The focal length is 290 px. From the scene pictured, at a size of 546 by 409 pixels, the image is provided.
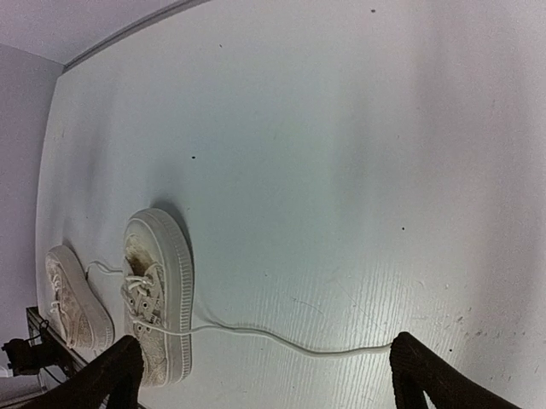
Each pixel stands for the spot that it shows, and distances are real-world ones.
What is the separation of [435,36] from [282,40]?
178mm

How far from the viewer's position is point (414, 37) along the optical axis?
24.7cm

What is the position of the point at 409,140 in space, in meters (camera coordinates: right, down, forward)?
(0.135, -0.062, 0.252)

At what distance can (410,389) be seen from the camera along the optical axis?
7.9 centimetres

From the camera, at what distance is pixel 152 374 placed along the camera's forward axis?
314 mm

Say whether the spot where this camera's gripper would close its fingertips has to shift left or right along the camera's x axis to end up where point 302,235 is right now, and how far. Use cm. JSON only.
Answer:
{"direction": "right", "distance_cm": 3.4}

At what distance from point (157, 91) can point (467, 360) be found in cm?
53.3

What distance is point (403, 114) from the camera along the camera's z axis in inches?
10.00

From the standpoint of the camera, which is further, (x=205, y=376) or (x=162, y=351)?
(x=205, y=376)

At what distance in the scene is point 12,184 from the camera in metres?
0.595

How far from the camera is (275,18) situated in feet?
1.067

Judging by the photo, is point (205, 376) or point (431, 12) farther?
point (205, 376)

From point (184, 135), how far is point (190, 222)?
0.388ft

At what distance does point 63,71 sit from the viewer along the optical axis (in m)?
0.655

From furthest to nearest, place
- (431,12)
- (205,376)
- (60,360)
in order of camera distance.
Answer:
(60,360), (205,376), (431,12)

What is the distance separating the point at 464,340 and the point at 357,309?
0.114m

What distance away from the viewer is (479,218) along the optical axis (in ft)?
0.714

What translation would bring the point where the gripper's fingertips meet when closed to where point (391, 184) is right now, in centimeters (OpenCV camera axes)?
(11.4, -7.1, 16.5)

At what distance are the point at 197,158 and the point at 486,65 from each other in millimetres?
353

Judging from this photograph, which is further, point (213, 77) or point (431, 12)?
point (213, 77)

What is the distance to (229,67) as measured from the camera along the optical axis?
35.2cm

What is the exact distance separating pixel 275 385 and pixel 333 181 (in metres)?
0.244

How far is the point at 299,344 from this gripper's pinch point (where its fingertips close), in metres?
0.226

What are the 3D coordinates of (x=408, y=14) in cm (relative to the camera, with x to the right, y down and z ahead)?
(15.4, -20.9, 24.9)

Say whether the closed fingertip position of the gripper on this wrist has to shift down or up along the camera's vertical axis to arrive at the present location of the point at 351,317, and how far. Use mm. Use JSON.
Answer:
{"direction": "down", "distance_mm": 60}

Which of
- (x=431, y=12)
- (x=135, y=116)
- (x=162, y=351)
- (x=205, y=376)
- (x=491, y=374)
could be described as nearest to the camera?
(x=491, y=374)

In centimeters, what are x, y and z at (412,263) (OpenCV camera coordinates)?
(13.5, 5.4, 24.6)
